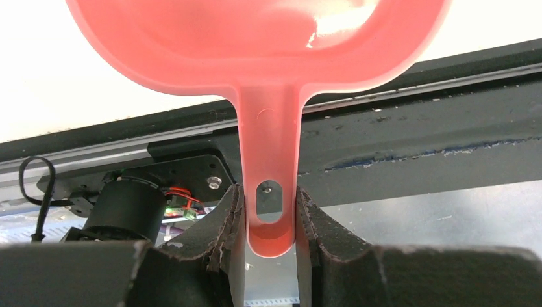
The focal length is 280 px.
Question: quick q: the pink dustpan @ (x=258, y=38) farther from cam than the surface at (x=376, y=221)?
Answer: No.

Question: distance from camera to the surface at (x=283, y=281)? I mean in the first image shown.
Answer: Depth: 20.1 inches.

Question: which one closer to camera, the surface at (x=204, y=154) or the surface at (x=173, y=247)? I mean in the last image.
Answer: The surface at (x=173, y=247) sits closer.

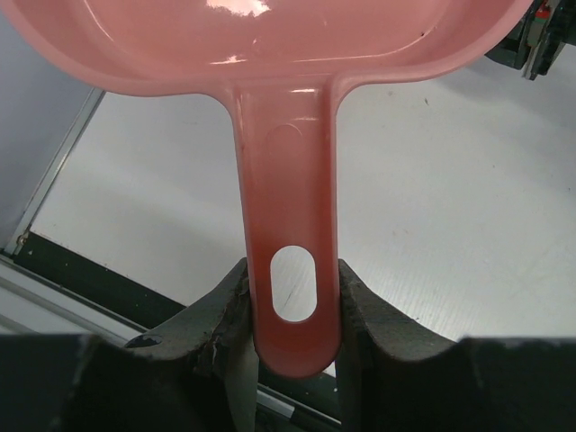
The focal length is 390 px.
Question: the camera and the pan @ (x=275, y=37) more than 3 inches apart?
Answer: Yes.

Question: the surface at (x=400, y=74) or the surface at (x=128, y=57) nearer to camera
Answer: The nearer one is the surface at (x=400, y=74).

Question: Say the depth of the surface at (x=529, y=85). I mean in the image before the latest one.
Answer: 8.1 inches or so.

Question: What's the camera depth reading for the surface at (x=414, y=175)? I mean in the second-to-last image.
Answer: It's 10.9 inches away.

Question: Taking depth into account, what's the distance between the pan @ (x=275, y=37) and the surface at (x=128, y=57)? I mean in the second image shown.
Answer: About 1.8 inches.

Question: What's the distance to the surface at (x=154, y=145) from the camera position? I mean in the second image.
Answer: Depth: 15.6 inches.

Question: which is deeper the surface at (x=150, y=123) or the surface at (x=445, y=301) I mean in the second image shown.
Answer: The surface at (x=150, y=123), I'd say.

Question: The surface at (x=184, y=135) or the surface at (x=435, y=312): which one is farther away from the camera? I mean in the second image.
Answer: My answer is the surface at (x=184, y=135).

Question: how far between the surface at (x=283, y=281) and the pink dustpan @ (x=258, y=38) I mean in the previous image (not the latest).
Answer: Somewhere around 18.8 inches.

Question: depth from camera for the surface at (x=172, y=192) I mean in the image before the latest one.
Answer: I'd say 11.2 inches.

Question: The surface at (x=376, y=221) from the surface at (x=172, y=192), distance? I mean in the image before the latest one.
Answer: Around 9.5 inches, point to point.

